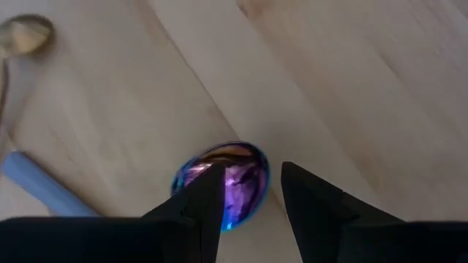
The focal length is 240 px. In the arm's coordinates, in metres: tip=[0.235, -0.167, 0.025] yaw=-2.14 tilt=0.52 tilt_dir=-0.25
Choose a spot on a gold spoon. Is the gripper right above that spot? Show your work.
Gold spoon: pixel (26, 30)
Spot straight below the gripper: (259, 173)
Gap right in the image ≈ -0.163 m
Gap up in the image ≈ 0.100 m
Image right, in the arm's axes = (cos(yaw), sin(yaw)) = (cos(-2.14), sin(-2.14)) = (-0.539, -0.842)
Image up, in the arm's axes = (-sin(yaw), cos(yaw)) = (0.842, -0.539)
Move = gap right × image right + gap up × image up = -0.163 × (-0.539, -0.842) + 0.100 × (0.842, -0.539) = (0.172, 0.083) m
Target = tip + move = (0.235, -0.167) + (0.172, 0.083) = (0.407, -0.084) m
Length of the move = √(0.172² + 0.083²) = 0.191 m
Lined up (within 0.02 m)? 0.191 ≥ 0.02, so no
